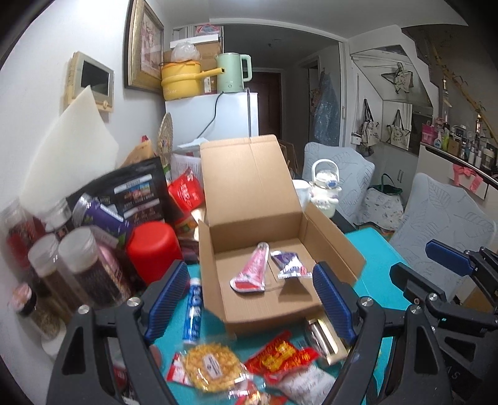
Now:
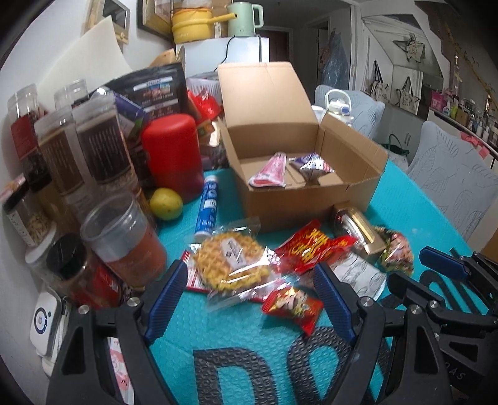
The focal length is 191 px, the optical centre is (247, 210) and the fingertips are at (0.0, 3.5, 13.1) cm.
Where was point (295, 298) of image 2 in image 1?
[259, 401]
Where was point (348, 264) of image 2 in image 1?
[307, 375]
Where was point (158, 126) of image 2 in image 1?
[141, 243]
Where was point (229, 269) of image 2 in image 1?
[210, 378]
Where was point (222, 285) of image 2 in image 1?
[205, 388]
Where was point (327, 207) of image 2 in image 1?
[300, 317]
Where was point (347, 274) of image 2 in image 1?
[304, 384]
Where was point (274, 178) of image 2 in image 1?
[254, 280]
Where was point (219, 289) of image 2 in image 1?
[203, 391]
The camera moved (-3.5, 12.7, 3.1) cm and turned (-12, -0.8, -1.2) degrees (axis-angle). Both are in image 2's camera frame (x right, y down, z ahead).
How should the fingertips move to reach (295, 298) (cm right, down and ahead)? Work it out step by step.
Match in image 1: (259, 401)
Lens distortion: large, but it mostly cancels out here
With the camera's turn undone = (259, 401) rotated by (12, 0.8, 1.2) degrees = (257, 334)
Disparity in x = 257 - 295 = -38 px
Pixels from centre = 257 - 247 = 10 px
Depth = (focal length * move right - pixels from centre * move ahead) / disparity = (191 * (-3.5) - 10 * 3.1) / (-38) = (-668.5 - 31) / (-38) = -699.5 / (-38) = 18.4 cm
Right of the camera ~ 5.1 cm
Down from the camera ~ 9.3 cm
Offset = (right, down, depth) - fingertips = (5.1, 9.3, 18.4) - (0.0, 3.5, 13.1) = (5.1, 5.8, 5.3) cm
Would the fingertips close on that exact spot? no
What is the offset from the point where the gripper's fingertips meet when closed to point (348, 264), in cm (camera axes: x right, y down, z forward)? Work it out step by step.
Match in image 1: (307, 375)
Lens distortion: too large to triangulate
Estimated depth ~ 19.1 cm
Right of the camera ~ 11.6 cm
Down from the camera ~ 6.2 cm
Offset = (right, down, depth) - fingertips = (11.6, 6.2, 19.1) - (0.0, 3.5, 13.1) = (11.6, 2.7, 6.0) cm
Would the fingertips close on that exact spot? no
